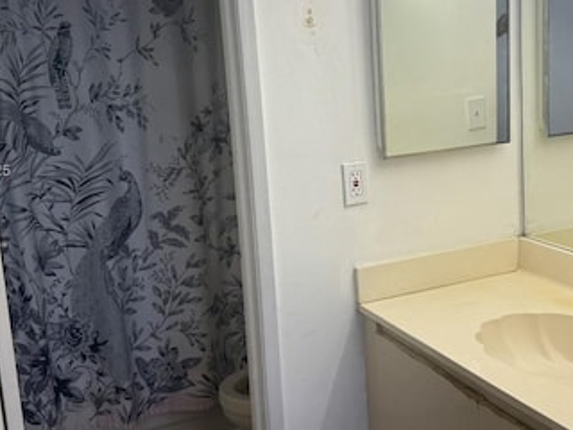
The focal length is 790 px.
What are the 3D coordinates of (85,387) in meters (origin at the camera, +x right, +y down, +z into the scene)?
(-0.72, 0.62, 2.95)

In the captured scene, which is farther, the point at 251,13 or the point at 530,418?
the point at 251,13

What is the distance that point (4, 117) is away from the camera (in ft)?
8.71

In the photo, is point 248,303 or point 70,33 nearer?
point 248,303

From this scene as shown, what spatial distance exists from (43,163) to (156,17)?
636 millimetres

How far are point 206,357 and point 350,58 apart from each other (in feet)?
5.00

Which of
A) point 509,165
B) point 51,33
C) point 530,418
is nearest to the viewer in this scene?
point 530,418

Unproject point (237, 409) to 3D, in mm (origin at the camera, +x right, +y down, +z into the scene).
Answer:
(-161, 654, 2730)

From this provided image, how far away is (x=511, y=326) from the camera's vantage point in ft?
6.42

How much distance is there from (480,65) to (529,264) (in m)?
0.60

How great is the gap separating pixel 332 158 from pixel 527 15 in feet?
2.34

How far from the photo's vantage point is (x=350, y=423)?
7.22ft

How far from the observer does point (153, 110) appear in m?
2.84

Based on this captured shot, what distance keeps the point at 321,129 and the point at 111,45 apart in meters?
1.08

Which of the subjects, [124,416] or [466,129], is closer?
[466,129]

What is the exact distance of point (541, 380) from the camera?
5.17 ft

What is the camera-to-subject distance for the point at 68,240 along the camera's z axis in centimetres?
282

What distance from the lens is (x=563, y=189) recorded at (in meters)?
2.16

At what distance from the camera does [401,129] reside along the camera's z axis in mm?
2077

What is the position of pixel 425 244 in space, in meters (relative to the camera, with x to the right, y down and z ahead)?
(0.39, 0.08, 2.18)

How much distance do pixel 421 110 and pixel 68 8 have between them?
1308 mm

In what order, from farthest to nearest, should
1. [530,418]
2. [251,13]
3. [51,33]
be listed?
[51,33], [251,13], [530,418]

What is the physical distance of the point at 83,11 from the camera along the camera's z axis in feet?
8.86
